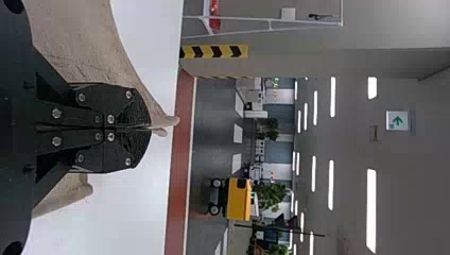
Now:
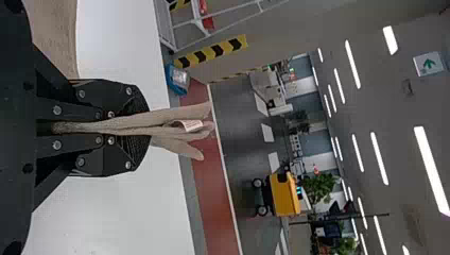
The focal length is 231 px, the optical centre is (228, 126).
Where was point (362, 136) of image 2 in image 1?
[321, 160]
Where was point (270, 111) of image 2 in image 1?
[245, 112]
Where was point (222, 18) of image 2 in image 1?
[230, 24]
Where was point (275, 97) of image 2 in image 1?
[254, 101]
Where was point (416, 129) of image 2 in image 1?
[369, 170]
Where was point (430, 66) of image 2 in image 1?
[398, 123]
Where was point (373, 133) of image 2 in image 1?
[332, 161]
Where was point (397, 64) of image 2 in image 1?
[371, 109]
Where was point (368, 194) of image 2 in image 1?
[312, 213]
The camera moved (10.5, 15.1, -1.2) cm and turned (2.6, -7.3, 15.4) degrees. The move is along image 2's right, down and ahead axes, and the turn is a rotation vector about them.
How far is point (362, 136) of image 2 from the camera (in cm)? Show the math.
Match in image 1: (321, 160)
Lens distortion: small
Corrected for the turn = (321, 160) rotated by (-2.6, 7.3, -15.4) degrees = (365, 141)
Shift in y = 141 - 136 = 5 px, too small to triangulate
Depth ≈ 679.9 cm
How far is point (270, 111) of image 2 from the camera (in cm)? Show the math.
Match in image 1: (245, 112)
Lens distortion: small
Corrected for the turn = (245, 112) rotated by (-2.6, 7.3, -15.4) degrees = (272, 114)
Shift in y = 114 - 111 = 3 px, too small to triangulate
Depth ≈ 906.6 cm
